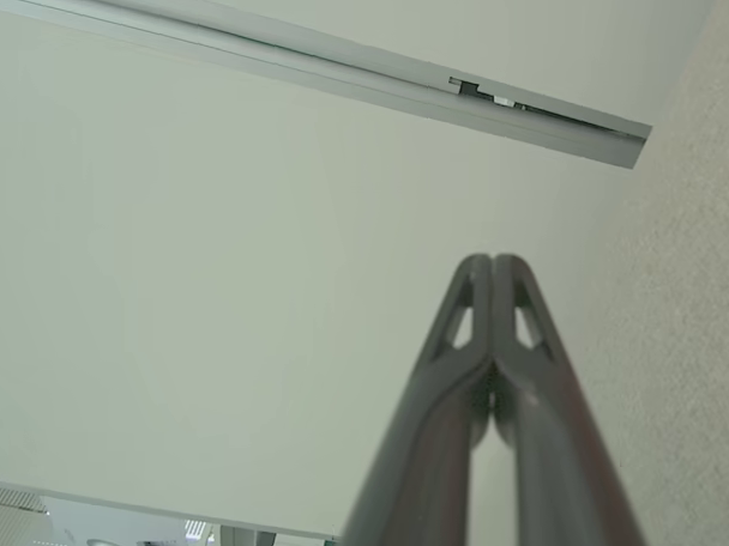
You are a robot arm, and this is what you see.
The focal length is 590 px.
In this photo, of the point at <196, 143> and the point at <314, 351>, the one closer to the camera is the point at <196, 143>.
In camera coordinates, the point at <691, 523> has a depth of twenty-three centimetres.
The z-distance from the camera to the point at <44, 416> is one hundred twenty-one centimetres.
The estimated depth of the point at <173, 192> from the camera is eighty-four centimetres.
Looking at the point at <79, 1> and the point at <667, 527>, the camera sits closer to the point at <667, 527>.
The point at <314, 351> and the point at <44, 416> are fifty-five centimetres apart.
